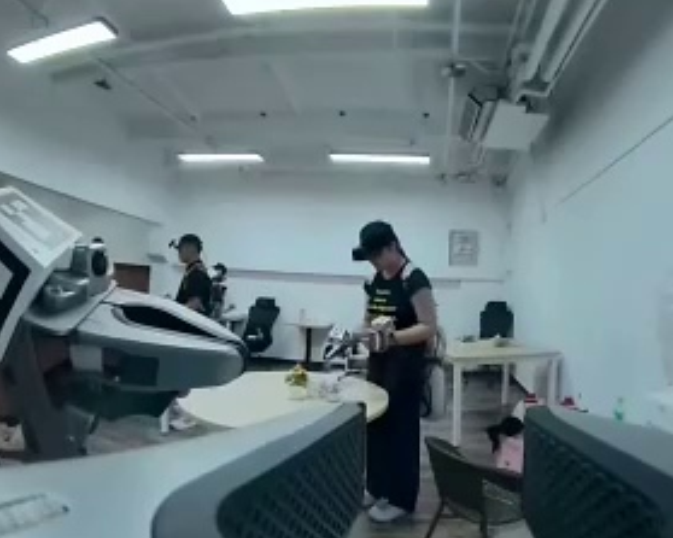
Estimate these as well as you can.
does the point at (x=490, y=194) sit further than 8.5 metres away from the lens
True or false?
False.

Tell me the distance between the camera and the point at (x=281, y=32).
~2.95 metres.

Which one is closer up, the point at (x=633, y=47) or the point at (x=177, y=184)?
The point at (x=633, y=47).

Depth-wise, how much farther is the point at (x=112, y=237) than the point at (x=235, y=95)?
~1.41 metres.

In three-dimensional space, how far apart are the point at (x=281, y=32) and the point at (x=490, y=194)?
~3.72 metres.

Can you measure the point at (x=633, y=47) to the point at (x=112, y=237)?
~6.75 metres.

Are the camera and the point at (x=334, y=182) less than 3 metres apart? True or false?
False.

